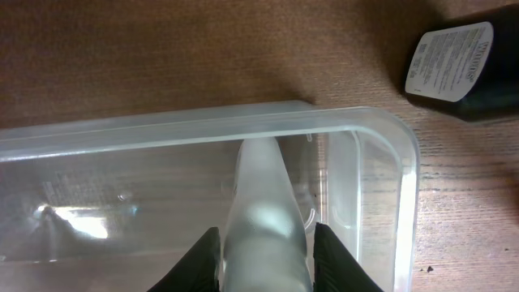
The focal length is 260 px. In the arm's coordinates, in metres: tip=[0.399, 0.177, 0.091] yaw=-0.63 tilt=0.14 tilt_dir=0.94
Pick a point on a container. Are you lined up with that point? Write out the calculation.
Container: at (117, 183)
Where the gripper would land: (256, 241)
Gap right in the picture ≈ -0.106 m
Gap up in the picture ≈ -0.024 m (measured in the arm's xy plane; from this camera angle, the point appears above the landing spot)
Picture right, in the arm's axes = (cos(yaw), sin(yaw)) = (cos(-0.63), sin(-0.63)) = (0.808, -0.589)
Picture up, in the arm's axes = (-sin(yaw), cos(yaw)) = (0.589, 0.808)
Move = gap right * picture right + gap up * picture up = -0.106 * (0.808, -0.589) + (-0.024) * (0.589, 0.808) = (-0.100, 0.043) m
Target = tip + move = (0.399, 0.177) + (-0.100, 0.043) = (0.299, 0.220) m
Distance to move = sqrt((-0.100)^2 + 0.043^2) = 0.109 m
Lined up (within 0.02 m)? 0.109 >= 0.02, so no
